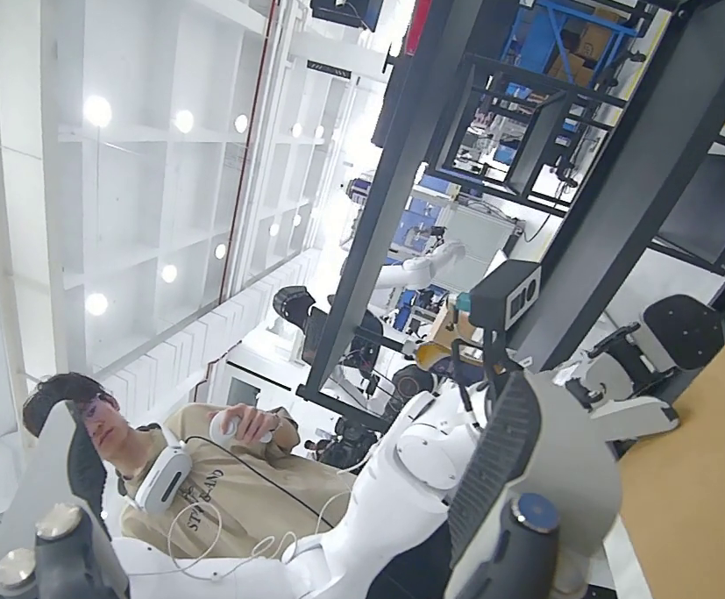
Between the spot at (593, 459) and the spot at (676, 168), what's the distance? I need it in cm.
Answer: 59.3 centimeters
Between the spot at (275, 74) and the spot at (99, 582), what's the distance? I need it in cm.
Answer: 551.0 centimeters
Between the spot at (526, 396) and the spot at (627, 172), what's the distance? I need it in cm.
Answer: 73.2 centimeters
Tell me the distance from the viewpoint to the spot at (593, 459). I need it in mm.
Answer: 80 millimeters
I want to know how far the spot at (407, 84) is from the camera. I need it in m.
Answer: 0.599 meters
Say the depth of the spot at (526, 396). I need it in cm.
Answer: 9.1 centimeters
